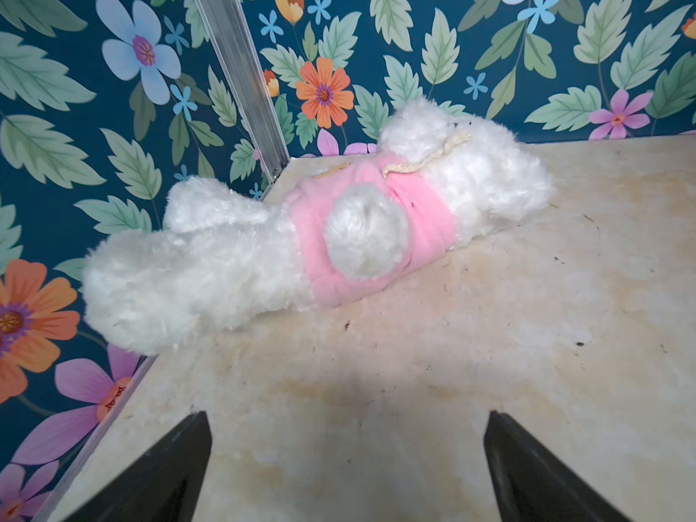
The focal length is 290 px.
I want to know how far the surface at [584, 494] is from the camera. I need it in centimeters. 6.1 cm.
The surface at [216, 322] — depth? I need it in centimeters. 17.7 cm.
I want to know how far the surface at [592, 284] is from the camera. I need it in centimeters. 22.5 cm.
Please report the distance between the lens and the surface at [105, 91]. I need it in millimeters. 290 mm.
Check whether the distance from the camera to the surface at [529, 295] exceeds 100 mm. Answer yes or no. Yes.
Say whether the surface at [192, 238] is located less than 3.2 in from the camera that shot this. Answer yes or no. No.
